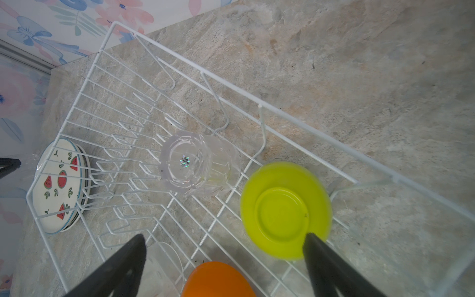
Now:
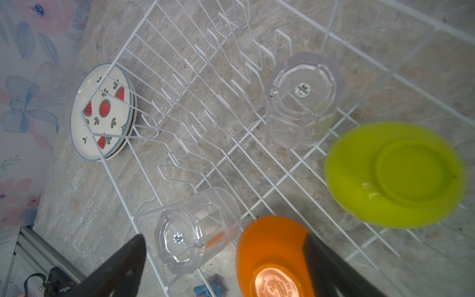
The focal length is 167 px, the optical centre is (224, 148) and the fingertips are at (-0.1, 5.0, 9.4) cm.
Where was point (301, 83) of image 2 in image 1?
[183, 155]
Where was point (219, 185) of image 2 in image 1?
[163, 238]
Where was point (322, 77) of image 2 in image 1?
[195, 148]
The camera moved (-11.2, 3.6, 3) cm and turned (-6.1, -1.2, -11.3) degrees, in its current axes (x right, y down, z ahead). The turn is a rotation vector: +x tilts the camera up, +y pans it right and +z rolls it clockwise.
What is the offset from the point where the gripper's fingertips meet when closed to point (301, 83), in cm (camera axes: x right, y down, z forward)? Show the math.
In image 1: (183, 155)
Lens distortion: small
Without the rotation = (183, 155) rotated by (6.1, 1.2, 11.3) degrees = (188, 129)
Shift in x = 188 - 301 = -113 px
Pixels from centre = 188 - 224 = -36 px
Depth = (focal length · move right - pixels from centre · move ahead) / shift = (167 · (-11.2) - (-36) · 3) / (-113) = (-1870.4 - (-108)) / (-113) = -1762.4 / (-113) = 15.6 cm
Right of the camera ≈ 7.2 cm
Down from the camera ≈ -5.7 cm
From the fingertips = (right, down, depth) - fingertips = (7.2, -5.7, 15.6) - (-0.1, 5.0, 9.4) = (7.3, -10.7, 6.2) cm
Would the fingertips close on that exact spot? no
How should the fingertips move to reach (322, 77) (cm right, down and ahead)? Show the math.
In image 1: (195, 148)
Lens distortion: small
Without the rotation = (195, 148) rotated by (6.1, 1.2, 11.3) degrees = (201, 125)
Shift in x = 201 - 322 = -121 px
Pixels from centre = 201 - 224 = -23 px
Depth = (focal length · move right - pixels from centre · move ahead) / shift = (167 · (-11.2) - (-23) · 3) / (-121) = (-1870.4 - (-69)) / (-121) = -1801.4 / (-121) = 14.9 cm
Right of the camera ≈ 8.8 cm
Down from the camera ≈ -6.0 cm
From the fingertips = (right, down, depth) - fingertips = (8.8, -6.0, 14.9) - (-0.1, 5.0, 9.4) = (8.9, -11.0, 5.5) cm
Would the fingertips close on that exact spot? no
